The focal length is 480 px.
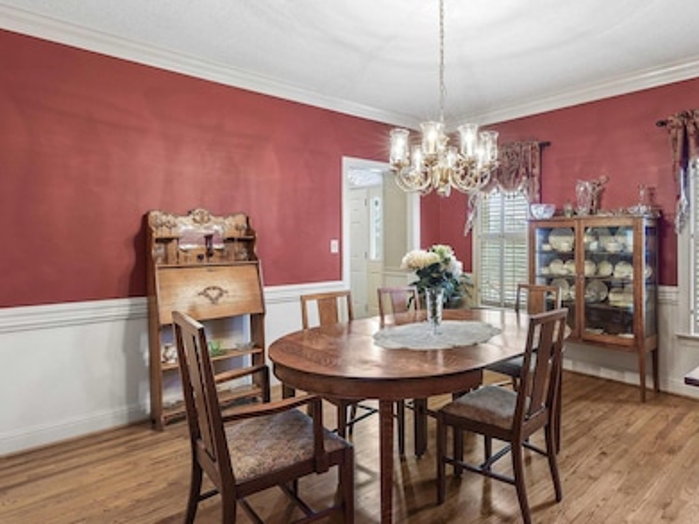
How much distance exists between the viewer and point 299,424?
2190 mm

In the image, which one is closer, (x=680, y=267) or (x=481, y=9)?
(x=481, y=9)

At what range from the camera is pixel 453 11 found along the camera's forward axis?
2.73 metres

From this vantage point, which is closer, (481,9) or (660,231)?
(481,9)

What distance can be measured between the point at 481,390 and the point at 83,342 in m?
2.63

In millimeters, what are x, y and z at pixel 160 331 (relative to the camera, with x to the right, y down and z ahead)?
(-1250, 459, 3493)

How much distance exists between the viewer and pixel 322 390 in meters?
2.00

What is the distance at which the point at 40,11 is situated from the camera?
10.1 ft

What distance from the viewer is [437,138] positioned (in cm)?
258

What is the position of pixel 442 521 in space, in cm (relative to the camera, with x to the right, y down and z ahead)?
(44, 118, 223)

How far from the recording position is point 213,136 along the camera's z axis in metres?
3.90

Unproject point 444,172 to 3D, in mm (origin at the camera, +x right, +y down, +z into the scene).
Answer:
(543, -506, 2613)

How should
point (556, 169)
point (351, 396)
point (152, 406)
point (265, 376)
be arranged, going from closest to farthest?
1. point (351, 396)
2. point (265, 376)
3. point (152, 406)
4. point (556, 169)

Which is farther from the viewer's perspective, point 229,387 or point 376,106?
point 376,106

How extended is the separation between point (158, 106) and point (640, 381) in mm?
4140

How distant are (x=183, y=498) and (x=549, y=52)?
361cm

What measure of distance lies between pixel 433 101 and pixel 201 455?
3749 mm

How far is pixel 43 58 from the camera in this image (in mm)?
3219

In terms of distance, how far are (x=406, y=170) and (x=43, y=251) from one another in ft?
7.71

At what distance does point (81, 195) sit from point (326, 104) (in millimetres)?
2158

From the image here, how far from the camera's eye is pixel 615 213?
12.0 ft

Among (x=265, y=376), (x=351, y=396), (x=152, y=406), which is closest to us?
(x=351, y=396)

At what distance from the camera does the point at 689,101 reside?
132 inches
